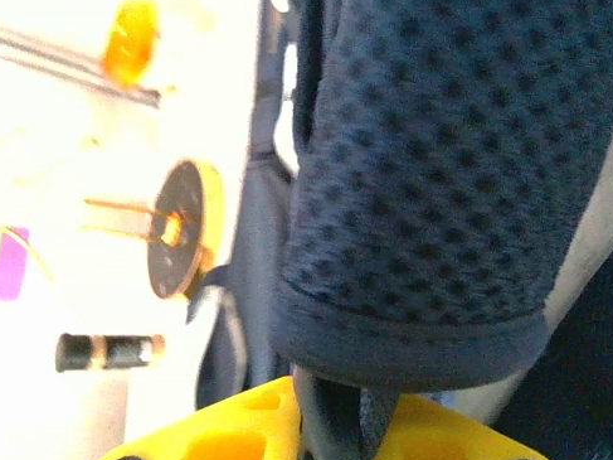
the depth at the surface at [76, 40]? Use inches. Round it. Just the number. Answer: 26
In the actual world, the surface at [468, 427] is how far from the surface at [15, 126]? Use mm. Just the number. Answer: 730
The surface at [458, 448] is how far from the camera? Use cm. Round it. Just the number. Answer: 7
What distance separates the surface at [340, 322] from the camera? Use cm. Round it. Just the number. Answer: 6
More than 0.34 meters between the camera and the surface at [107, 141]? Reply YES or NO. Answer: YES
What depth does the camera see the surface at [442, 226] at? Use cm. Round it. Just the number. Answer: 6
